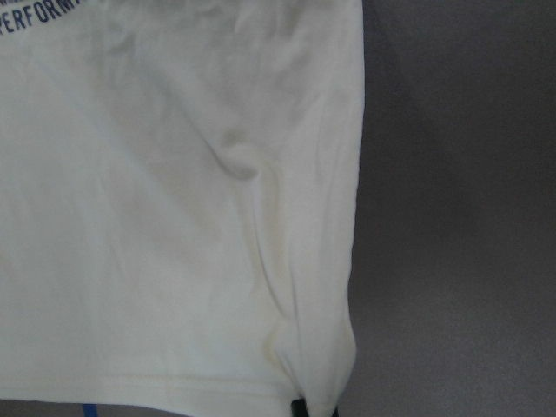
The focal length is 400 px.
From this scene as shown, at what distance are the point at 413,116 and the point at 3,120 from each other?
235 millimetres

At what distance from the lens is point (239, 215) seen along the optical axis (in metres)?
0.217

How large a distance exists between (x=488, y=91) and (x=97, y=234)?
22.8cm

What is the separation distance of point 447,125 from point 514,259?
0.077 m

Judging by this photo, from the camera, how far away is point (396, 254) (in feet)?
0.703

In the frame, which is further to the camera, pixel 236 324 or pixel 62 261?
pixel 62 261

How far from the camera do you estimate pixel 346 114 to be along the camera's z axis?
0.202 metres

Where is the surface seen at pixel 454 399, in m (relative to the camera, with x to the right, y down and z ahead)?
(0.097, 0.106, 0.222)

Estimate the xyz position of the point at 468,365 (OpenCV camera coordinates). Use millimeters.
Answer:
(103, 86, 218)

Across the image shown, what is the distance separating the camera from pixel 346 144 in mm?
204

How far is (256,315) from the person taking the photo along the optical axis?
0.714ft

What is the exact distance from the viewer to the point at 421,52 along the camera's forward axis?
0.644ft

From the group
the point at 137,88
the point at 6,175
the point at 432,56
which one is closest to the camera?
the point at 432,56

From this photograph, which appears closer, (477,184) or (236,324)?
(477,184)

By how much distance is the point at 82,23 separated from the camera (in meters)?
0.219

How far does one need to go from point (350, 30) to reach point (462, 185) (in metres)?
0.095

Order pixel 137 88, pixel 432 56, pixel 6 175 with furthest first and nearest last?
pixel 6 175
pixel 137 88
pixel 432 56

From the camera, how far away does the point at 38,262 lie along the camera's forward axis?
253 millimetres

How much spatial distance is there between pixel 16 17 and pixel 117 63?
64 millimetres

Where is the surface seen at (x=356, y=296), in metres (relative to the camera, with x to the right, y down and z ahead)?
(0.043, 0.049, 0.222)

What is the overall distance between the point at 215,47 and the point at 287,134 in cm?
5.9

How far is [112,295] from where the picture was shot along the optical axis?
0.808ft

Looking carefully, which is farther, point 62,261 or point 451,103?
point 62,261
